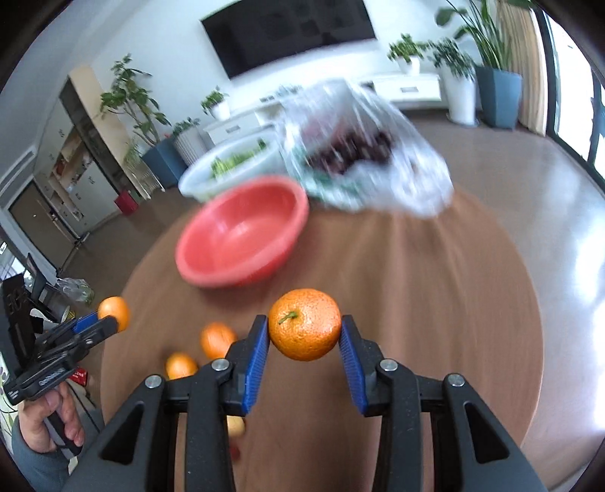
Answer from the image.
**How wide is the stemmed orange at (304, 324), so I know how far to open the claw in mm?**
About 37 mm

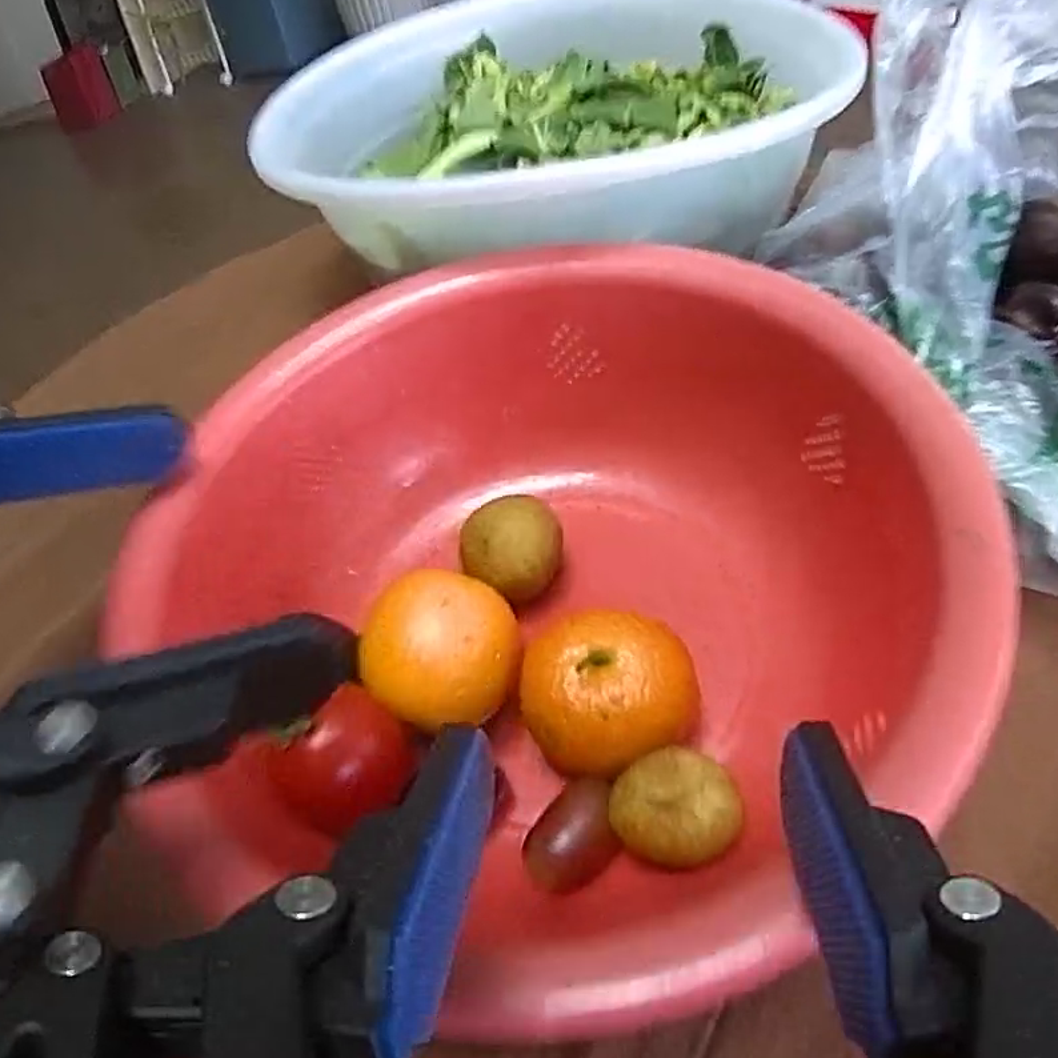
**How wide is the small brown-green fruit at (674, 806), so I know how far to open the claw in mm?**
About 26 mm

